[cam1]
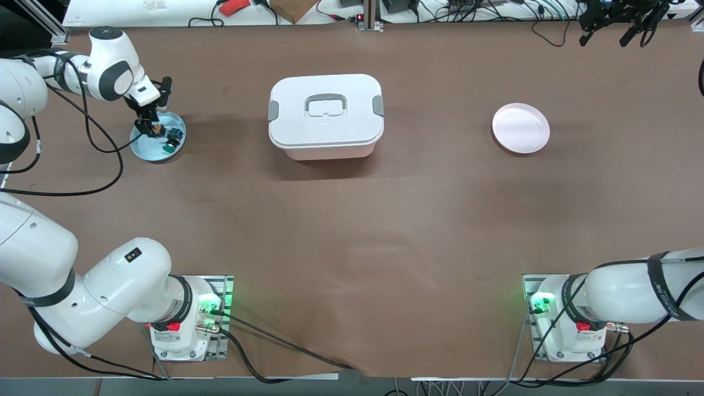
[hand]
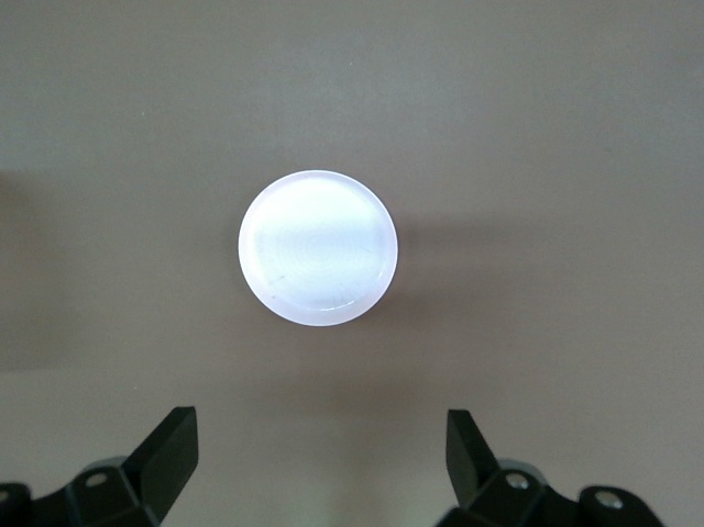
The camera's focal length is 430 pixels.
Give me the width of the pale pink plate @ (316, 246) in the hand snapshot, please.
roughly 185 mm
